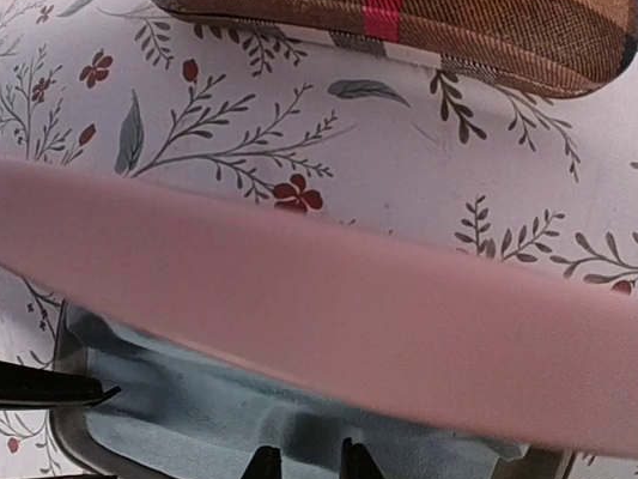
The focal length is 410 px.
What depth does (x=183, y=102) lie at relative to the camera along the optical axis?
131 mm

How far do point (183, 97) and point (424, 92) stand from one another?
0.080m

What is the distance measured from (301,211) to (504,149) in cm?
6.3

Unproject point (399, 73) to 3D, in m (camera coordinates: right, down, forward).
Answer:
(0.025, -0.051, 0.117)

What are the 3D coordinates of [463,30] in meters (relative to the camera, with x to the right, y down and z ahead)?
(0.035, -0.050, 0.085)

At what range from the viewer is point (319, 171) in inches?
4.70

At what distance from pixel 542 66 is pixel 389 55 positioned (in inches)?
1.79

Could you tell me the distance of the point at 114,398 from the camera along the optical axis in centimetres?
12.1

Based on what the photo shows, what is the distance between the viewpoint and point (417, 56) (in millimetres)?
106

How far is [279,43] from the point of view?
12.6cm

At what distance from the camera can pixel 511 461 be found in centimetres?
9.7

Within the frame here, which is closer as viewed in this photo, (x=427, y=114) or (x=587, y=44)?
(x=587, y=44)

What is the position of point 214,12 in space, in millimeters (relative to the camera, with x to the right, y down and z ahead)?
(-32, -72, 114)

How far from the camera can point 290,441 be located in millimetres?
106

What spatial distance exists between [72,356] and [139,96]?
3.86 inches

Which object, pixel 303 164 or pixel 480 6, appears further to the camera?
pixel 303 164

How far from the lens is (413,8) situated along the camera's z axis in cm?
8.7

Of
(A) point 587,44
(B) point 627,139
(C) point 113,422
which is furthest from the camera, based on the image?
(C) point 113,422

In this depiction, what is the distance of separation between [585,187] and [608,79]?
0.034 meters

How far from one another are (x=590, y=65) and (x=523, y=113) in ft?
0.097

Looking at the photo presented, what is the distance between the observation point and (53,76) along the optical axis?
0.148 m

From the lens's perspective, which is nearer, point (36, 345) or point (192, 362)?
point (192, 362)

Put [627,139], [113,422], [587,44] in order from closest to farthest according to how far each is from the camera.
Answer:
[587,44] → [627,139] → [113,422]
